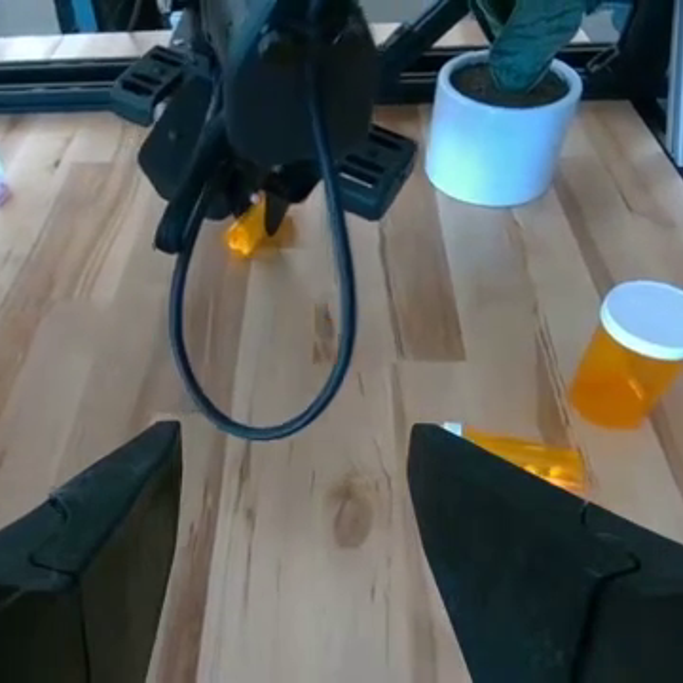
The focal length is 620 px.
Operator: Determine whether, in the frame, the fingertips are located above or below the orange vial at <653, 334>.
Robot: below
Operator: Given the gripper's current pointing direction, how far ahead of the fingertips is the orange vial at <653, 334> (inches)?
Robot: 6.6
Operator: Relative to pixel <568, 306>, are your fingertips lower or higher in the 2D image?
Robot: lower
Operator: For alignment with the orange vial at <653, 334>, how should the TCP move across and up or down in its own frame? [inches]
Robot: right: 6.8, down: 1.4
